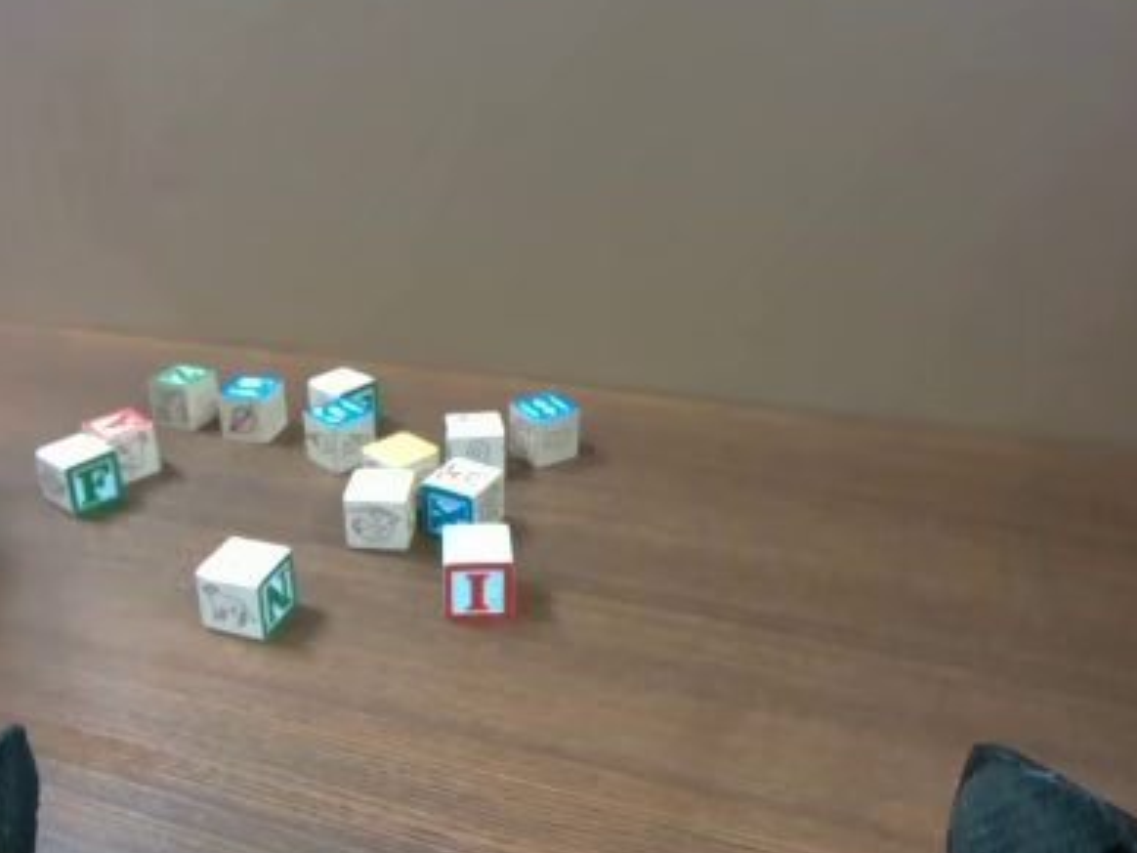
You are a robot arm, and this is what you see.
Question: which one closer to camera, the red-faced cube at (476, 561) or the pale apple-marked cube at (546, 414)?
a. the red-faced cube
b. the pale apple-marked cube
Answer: a.

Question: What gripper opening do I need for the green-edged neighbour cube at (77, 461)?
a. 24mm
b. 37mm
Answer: b.

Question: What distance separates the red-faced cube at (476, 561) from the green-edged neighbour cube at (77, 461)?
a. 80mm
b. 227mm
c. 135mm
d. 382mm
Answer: b.

